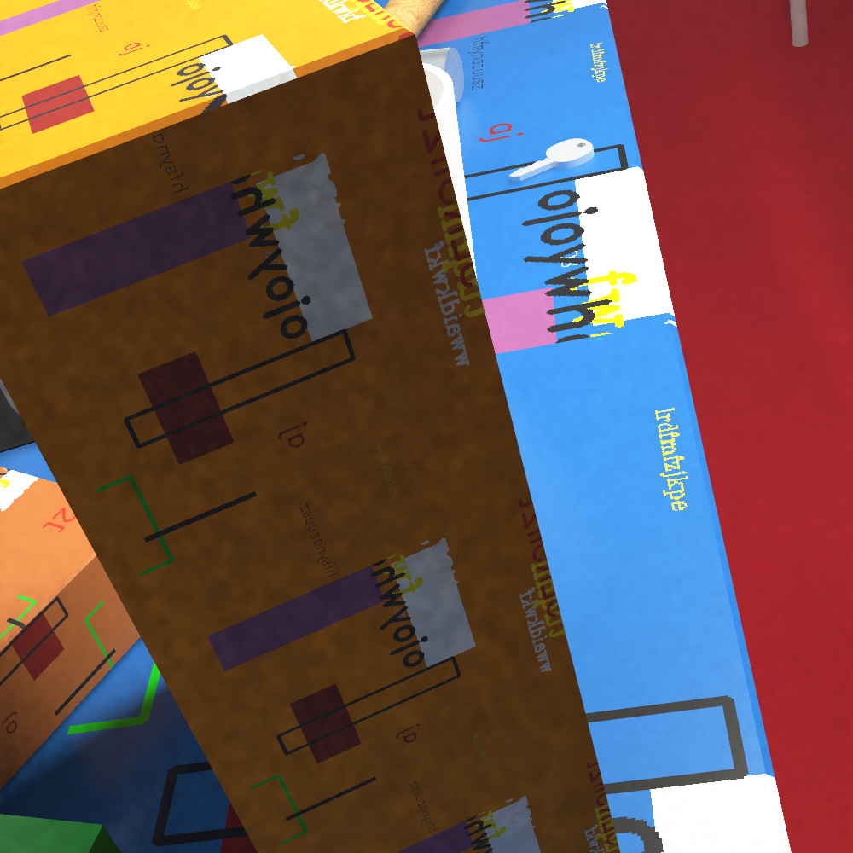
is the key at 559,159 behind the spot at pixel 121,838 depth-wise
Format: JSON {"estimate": true}
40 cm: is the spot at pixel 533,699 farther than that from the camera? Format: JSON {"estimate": false}
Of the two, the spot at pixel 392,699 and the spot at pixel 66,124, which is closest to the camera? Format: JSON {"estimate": "spot at pixel 66,124"}
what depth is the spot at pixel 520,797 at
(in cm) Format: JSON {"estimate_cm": 20.9}
